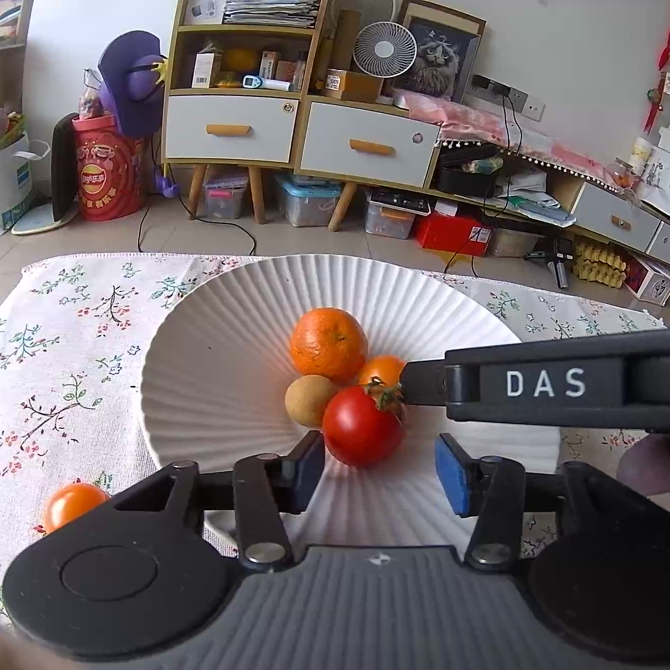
### If someone blew on the white ribbed plate located at <217, 373> from the side facing away from the middle of the photo, which way would it drift in the image, left or right?
right

### If the white ribbed plate located at <217, 373> were shoved to the right across the picture, would it head toward the middle or the edge?
the middle

